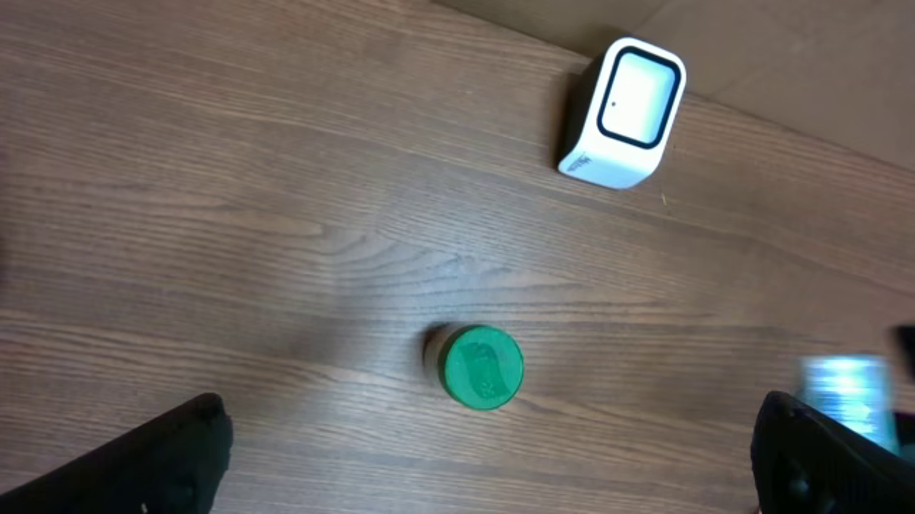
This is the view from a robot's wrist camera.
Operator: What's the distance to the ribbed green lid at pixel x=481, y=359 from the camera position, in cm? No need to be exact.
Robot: About 37 centimetres from the camera.
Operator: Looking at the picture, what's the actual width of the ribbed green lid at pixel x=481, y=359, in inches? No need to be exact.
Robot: I'd say 3 inches.
